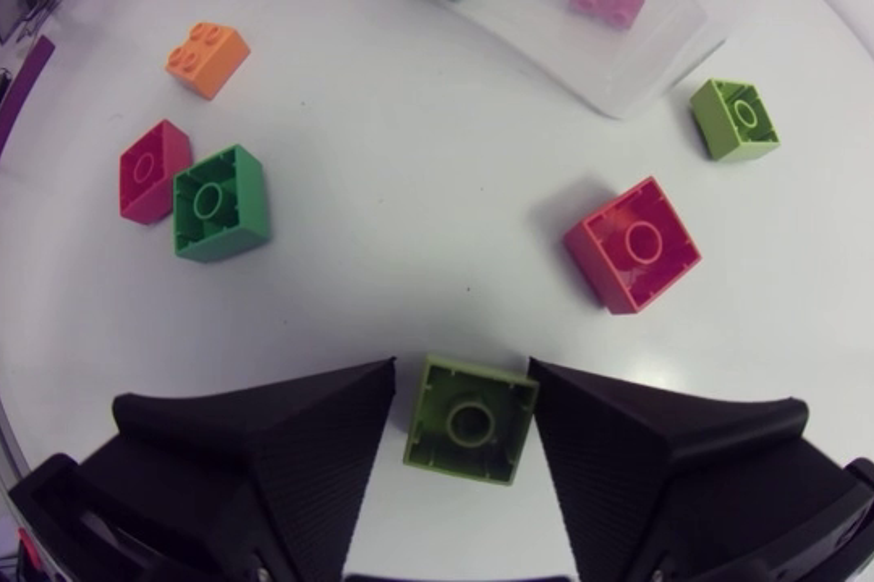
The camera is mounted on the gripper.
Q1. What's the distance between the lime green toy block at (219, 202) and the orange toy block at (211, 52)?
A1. 8.2 centimeters

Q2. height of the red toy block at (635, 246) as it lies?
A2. 2.3 centimeters

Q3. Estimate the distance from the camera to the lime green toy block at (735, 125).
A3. 11.4 centimeters

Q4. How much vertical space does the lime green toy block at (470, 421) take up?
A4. 1.7 centimeters

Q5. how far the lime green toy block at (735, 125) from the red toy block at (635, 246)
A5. 7.9 centimeters

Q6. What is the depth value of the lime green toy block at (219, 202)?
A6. 10.1 centimeters

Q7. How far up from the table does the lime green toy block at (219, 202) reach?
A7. 2.3 centimeters

